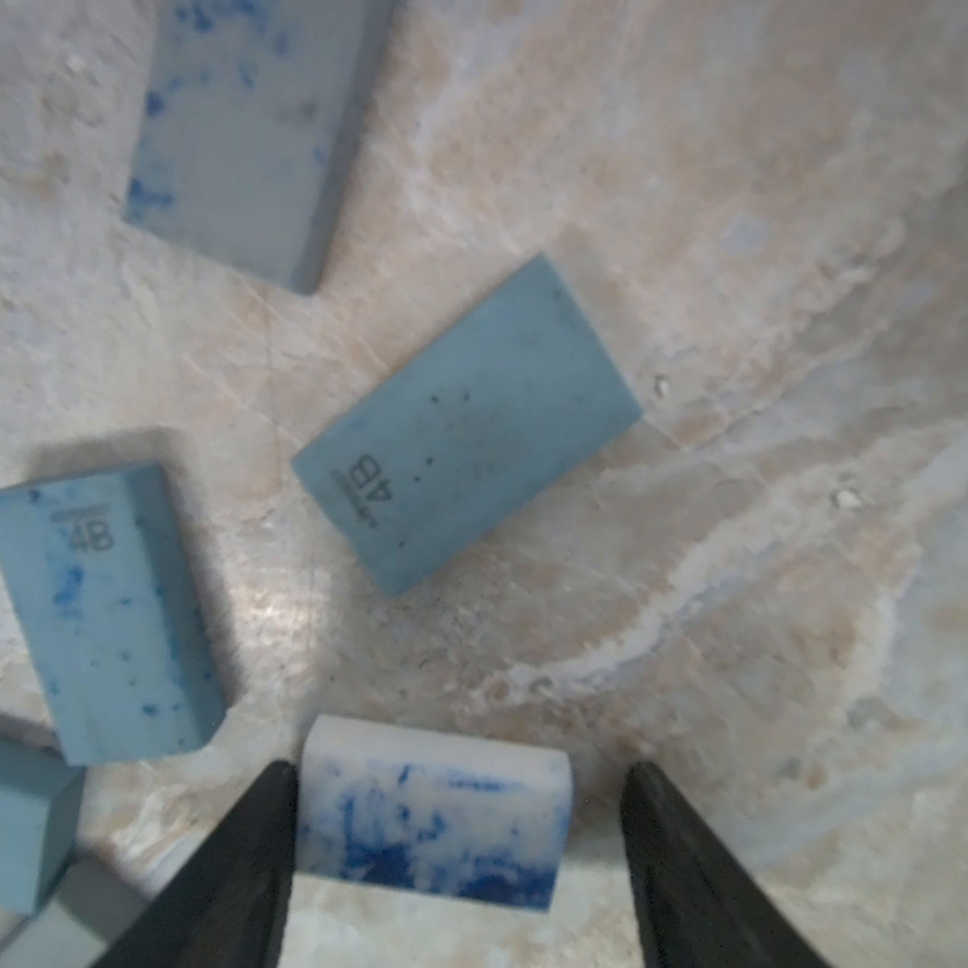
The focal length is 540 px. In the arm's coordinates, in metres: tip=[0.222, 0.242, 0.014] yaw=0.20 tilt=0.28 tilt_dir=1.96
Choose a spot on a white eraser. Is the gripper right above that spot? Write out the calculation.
White eraser: at (427, 811)
Spot straight below the gripper: (468, 794)
Error right in the picture ≈ -0.007 m
Error up in the picture ≈ 0.001 m
Picture right, in the arm's axes = (cos(yaw), sin(yaw)) = (cos(0.20), sin(0.20)) = (0.980, 0.199)
Picture up, in the arm's axes = (-sin(yaw), cos(yaw)) = (-0.199, 0.980)
Move = error right × picture right + error up × picture up = -0.007 × (0.980, 0.199) + 0.001 × (-0.199, 0.980) = (-0.007, 0.000) m
Target = tip + move = (0.222, 0.242) + (-0.007, 0.000) = (0.215, 0.242) m
Length of the move = √((-0.007)² + 0.000²) = 0.007 m
Lined up (within 0.02 m)? 0.007 < 0.02, so yes
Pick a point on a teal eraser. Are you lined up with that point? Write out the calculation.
Teal eraser: at (88, 536)
Spot straight below the gripper: (468, 794)
Error right in the picture ≈ -0.056 m
Error up in the picture ≈ 0.045 m
Picture right, in the arm's axes = (cos(yaw), sin(yaw)) = (cos(0.20), sin(0.20)) = (0.980, 0.199)
Picture up, in the arm's axes = (-sin(yaw), cos(yaw)) = (-0.199, 0.980)
Move = error right × picture right + error up × picture up = -0.056 × (0.980, 0.199) + 0.045 × (-0.199, 0.980) = (-0.064, 0.033) m
Target = tip + move = (0.222, 0.242) + (-0.064, 0.033) = (0.158, 0.275) m
Length of the move = √((-0.064)² + 0.033²) = 0.072 m
Lined up (within 0.02 m)? 0.072 ≥ 0.02, so no
